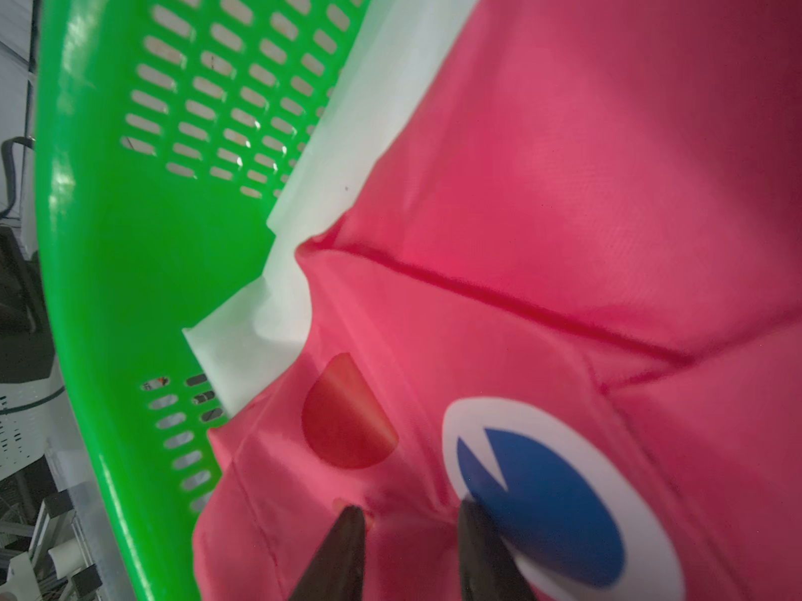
[INFO] fingertip line-up move for the pink raincoat @ (615,207): Right 1.3 inches, up 3.1 inches
